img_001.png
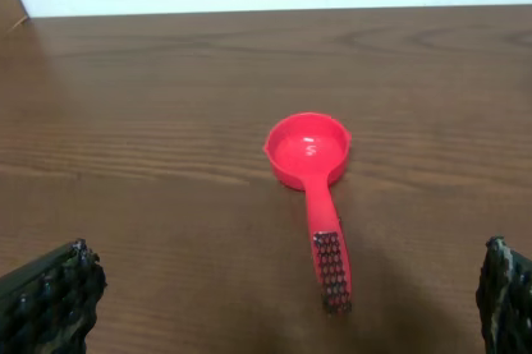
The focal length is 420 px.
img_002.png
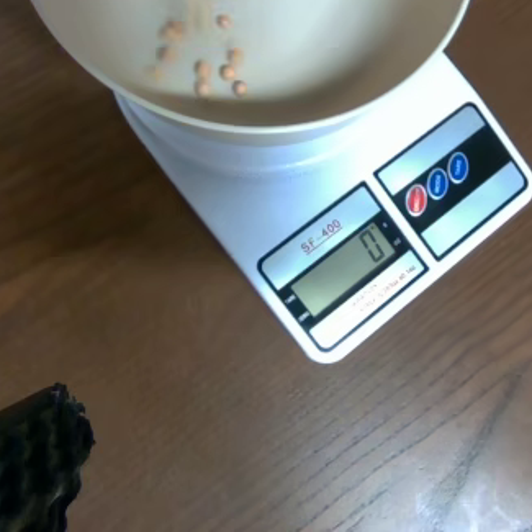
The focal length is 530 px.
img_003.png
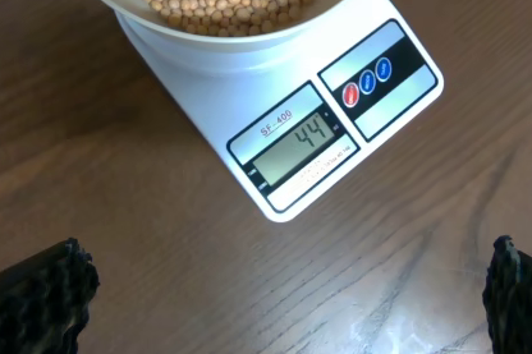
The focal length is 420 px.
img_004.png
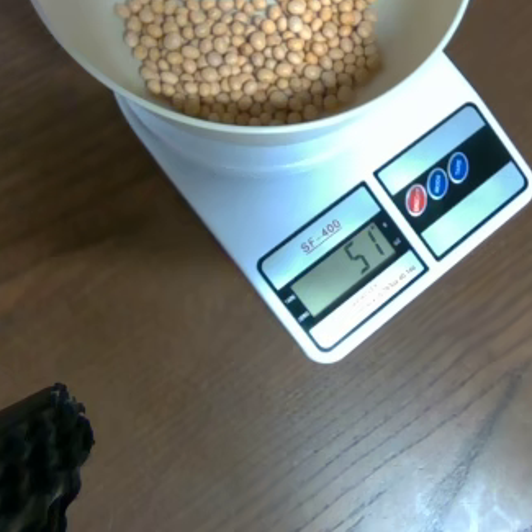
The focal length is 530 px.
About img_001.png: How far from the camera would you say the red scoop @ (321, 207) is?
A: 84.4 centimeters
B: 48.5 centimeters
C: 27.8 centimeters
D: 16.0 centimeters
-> C
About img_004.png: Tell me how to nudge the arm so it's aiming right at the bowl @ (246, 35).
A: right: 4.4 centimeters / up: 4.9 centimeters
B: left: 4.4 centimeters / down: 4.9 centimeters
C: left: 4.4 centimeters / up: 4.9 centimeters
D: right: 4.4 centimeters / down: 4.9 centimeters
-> C
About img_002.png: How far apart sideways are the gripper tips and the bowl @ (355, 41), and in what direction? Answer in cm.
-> Right: 0.7 centimeters
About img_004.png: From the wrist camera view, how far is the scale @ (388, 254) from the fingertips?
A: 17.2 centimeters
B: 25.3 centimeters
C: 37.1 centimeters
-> A
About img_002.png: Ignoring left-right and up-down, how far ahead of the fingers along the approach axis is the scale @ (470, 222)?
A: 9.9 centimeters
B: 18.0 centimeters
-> B
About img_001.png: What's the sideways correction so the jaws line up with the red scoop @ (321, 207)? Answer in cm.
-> Right: 1.9 centimeters
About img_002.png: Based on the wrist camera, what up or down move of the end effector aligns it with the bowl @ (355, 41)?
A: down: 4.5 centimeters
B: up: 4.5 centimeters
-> B
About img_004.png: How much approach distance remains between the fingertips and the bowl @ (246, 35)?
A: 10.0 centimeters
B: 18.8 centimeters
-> B
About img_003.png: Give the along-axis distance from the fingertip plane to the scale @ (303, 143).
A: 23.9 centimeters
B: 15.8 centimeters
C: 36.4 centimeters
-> B
